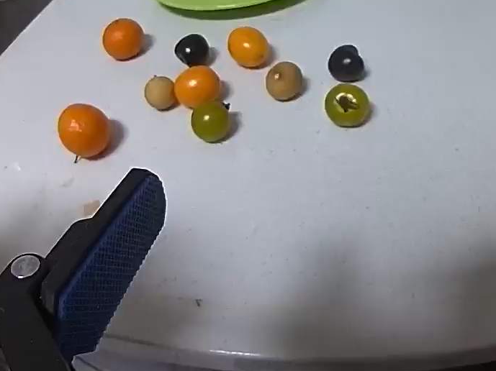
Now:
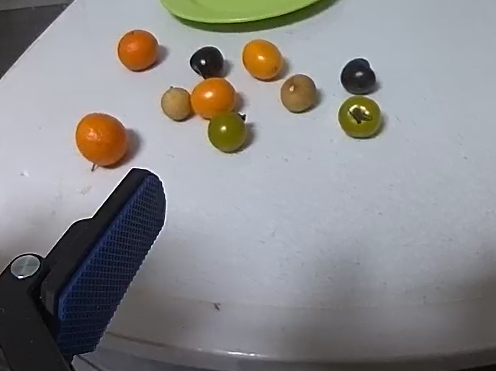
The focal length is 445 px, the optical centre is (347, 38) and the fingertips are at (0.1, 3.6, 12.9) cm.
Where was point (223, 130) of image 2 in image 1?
[206, 119]
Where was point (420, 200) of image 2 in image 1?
[409, 193]
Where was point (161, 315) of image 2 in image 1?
[152, 314]
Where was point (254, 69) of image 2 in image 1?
[240, 57]
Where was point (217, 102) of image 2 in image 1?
[201, 91]
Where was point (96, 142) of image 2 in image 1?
[78, 133]
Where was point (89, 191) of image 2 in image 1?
[71, 184]
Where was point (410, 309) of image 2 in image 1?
[401, 307]
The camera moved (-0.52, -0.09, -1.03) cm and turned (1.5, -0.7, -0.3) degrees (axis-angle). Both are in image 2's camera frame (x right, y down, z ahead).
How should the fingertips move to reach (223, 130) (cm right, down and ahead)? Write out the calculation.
Match in image 1: (206, 119)
Lens distortion: too large to triangulate
Depth by eye ~ 29.1 cm
Right of the camera ~ -8.5 cm
Down from the camera ~ 6.2 cm
Offset = (right, down, depth) - fingertips = (-8.5, 6.2, 29.1) - (0.1, 3.6, 12.9) = (-8.6, 2.6, 16.2) cm
Between the fingers? no
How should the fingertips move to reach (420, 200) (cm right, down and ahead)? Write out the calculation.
Match in image 1: (409, 193)
Lens distortion: too large to triangulate
Depth by eye ~ 25.8 cm
Right of the camera ~ 4.5 cm
Down from the camera ~ 9.9 cm
Offset = (right, down, depth) - fingertips = (4.5, 9.9, 25.8) - (0.1, 3.6, 12.9) = (4.4, 6.3, 12.9) cm
Between the fingers? no
